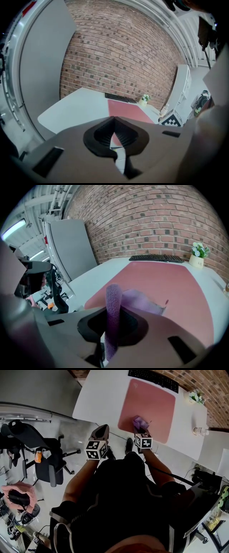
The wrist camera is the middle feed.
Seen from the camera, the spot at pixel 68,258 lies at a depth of 53 cm.
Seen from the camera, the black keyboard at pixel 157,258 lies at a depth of 33 cm.
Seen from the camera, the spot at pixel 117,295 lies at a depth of 9 cm.
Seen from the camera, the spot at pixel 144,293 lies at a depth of 15 cm.
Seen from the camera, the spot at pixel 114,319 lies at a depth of 8 cm.
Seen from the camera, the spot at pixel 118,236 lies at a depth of 51 cm.
